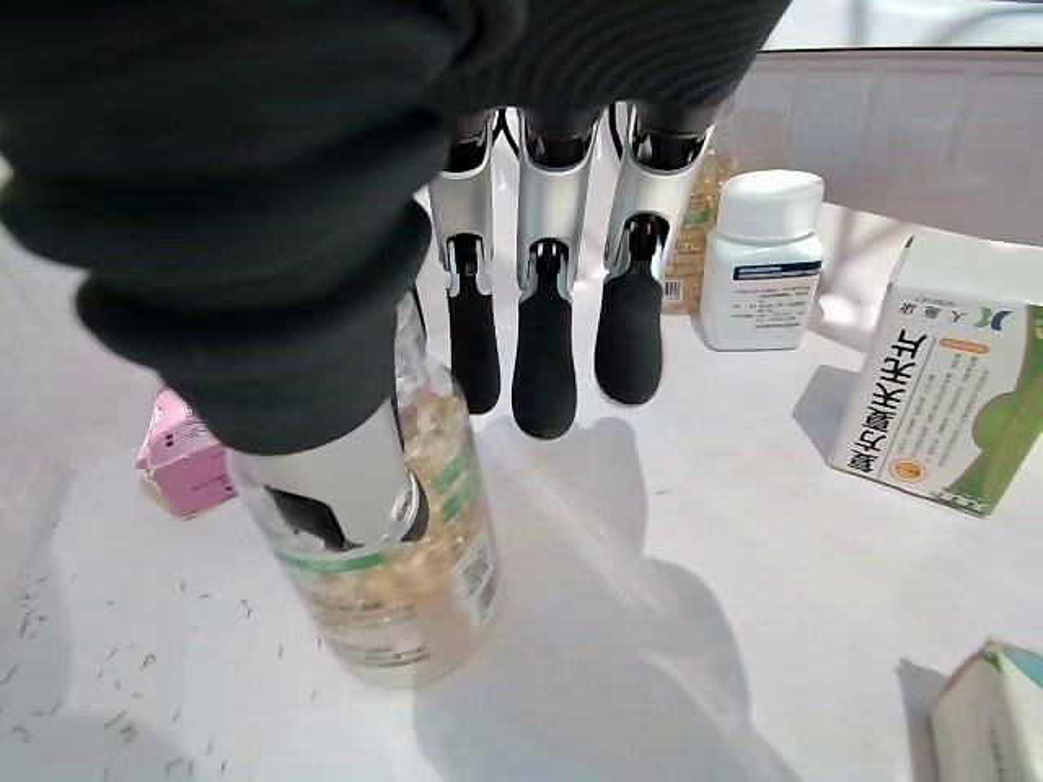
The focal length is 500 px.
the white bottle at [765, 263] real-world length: 0.074 metres
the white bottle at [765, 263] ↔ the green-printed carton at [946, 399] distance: 0.089 metres
